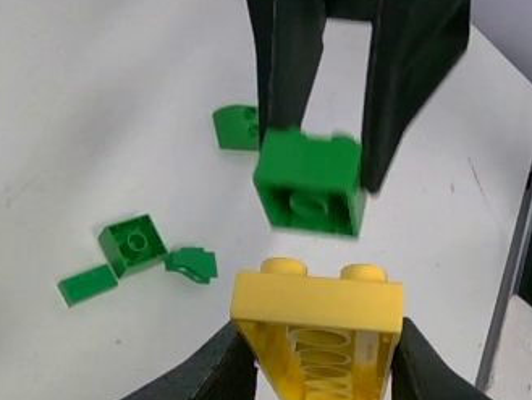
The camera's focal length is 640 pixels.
How far should the jaws open to grab the green lego brick @ (306, 175), in centimetres?
=> 3.3 cm.
which one is more distant the yellow brick @ (324, 336) or the green lego brick @ (306, 175)
=> The green lego brick.
